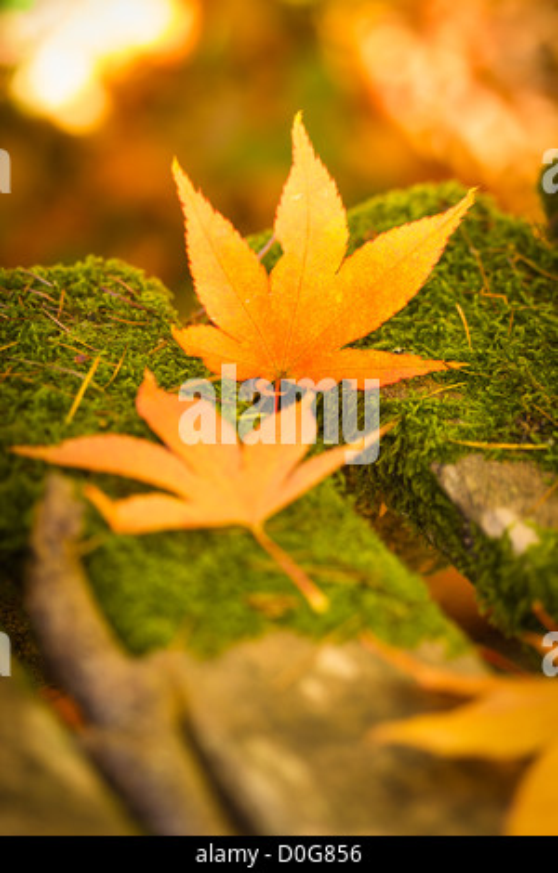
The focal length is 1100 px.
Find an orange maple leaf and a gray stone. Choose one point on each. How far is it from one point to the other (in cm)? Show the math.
Orange maple leaf: pixel (205, 472), depth ~ 21.0 cm
Gray stone: pixel (326, 745), depth ~ 18.7 cm
Difference in the image plane ~ 5.1 cm
Depth difference = 21.0 - 18.7 = 2.3 cm
Straight-line distance = sqrt(difference in the image plane**2 + depth difference**2) = sqrt(5.1**2 + 2.3**2) = 5.6 cm
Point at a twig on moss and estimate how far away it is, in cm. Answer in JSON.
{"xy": [501, 446], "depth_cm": 24.2}
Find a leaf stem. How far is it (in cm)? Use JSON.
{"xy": [292, 571], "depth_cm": 20.8}
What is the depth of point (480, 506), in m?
0.230
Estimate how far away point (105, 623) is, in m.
0.196
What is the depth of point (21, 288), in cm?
27.3
